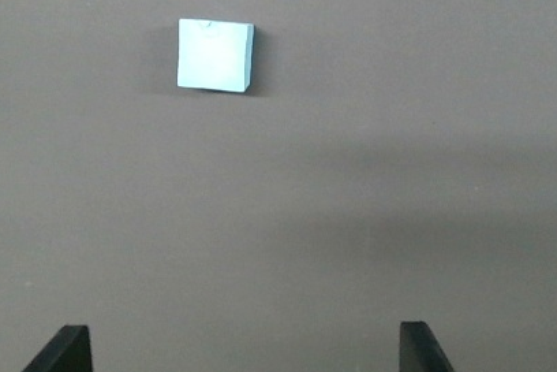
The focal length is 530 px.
gripper opening for the blue block:
6 centimeters
depth to the blue block:
48 centimeters
